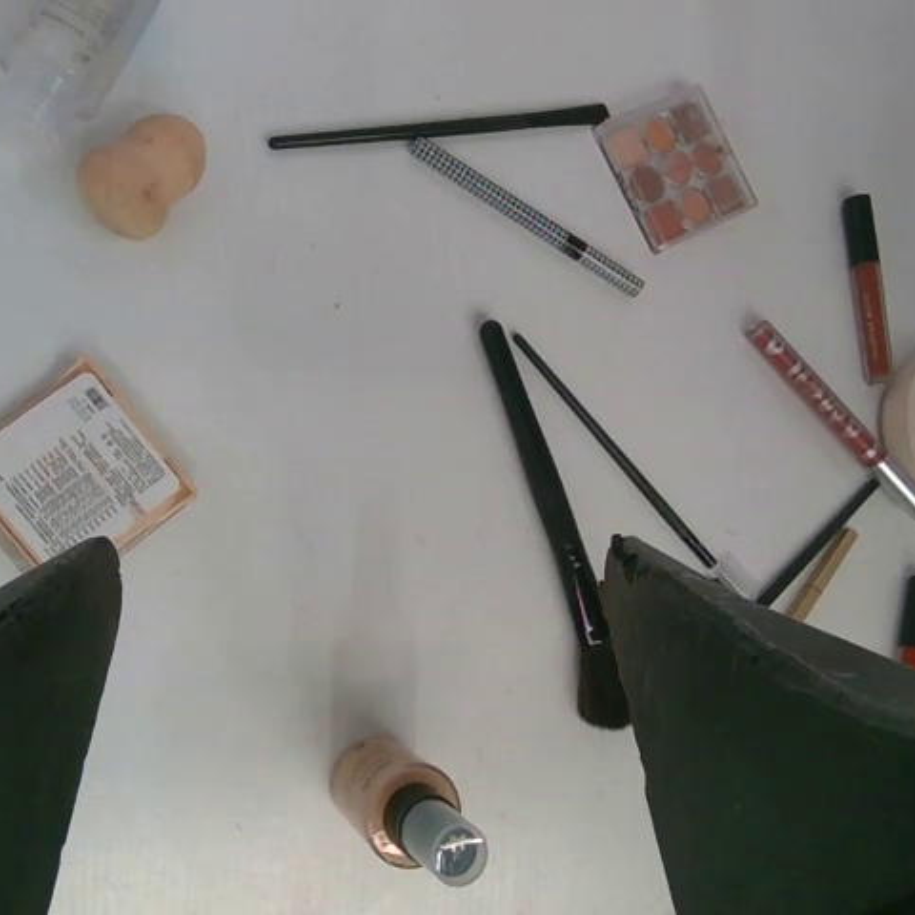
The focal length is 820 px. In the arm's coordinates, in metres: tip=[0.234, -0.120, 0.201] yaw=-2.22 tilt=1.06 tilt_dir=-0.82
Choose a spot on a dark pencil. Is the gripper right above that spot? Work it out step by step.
Dark pencil: pixel (586, 115)
Where the gripper would land: (226, 576)
Error right in the image: about 0.171 m
Error up in the image: about 0.225 m
Image right, in the arm's axes = (cos(yaw), sin(yaw)) = (cos(-2.22), sin(-2.22)) = (-0.605, -0.797)
Image up, in the arm's axes = (-sin(yaw), cos(yaw)) = (0.797, -0.605)
Move = error right * image right + error up * image up = 0.171 * (-0.605, -0.797) + 0.225 * (0.797, -0.605) = (0.076, -0.272) m
Target = tip + move = (0.234, -0.120) + (0.076, -0.272) = (0.310, -0.392) m
Distance to move = sqrt(0.076^2 + (-0.272)^2) = 0.282 m
Lined up (within 0.02 m)? 0.282 >= 0.02, so no
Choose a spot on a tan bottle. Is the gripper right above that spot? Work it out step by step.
Tan bottle: pixel (395, 795)
Where the gripper would land: (226, 576)
Error right in the image: about 0.053 m
Error up in the image: about -0.076 m
Image right, in the arm's axes = (cos(yaw), sin(yaw)) = (cos(-2.22), sin(-2.22)) = (-0.605, -0.797)
Image up, in the arm's axes = (-sin(yaw), cos(yaw)) = (0.797, -0.605)
Move = error right * image right + error up * image up = 0.053 * (-0.605, -0.797) + (-0.076) * (0.797, -0.605) = (-0.093, 0.004) m
Target = tip + move = (0.234, -0.120) + (-0.093, 0.004) = (0.141, -0.116) m
Distance to move = sqrt((-0.093)^2 + 0.004^2) = 0.093 m
Lined up (within 0.02 m)? 0.093 >= 0.02, so no
